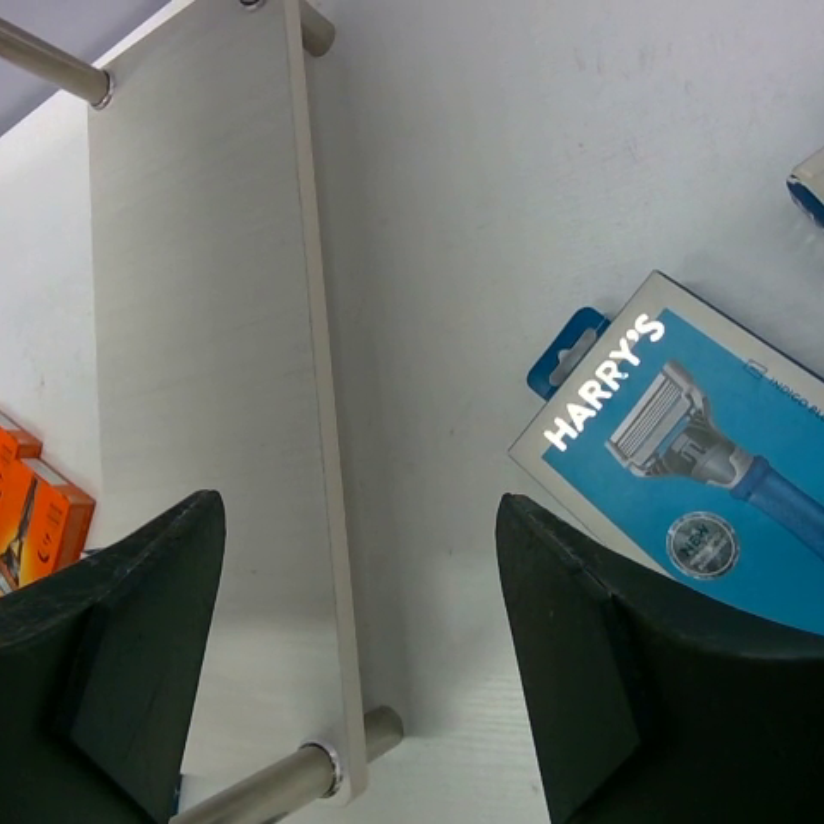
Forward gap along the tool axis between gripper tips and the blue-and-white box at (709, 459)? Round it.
Around 0.09 meters to go.
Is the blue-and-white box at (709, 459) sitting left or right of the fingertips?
Easy: right.
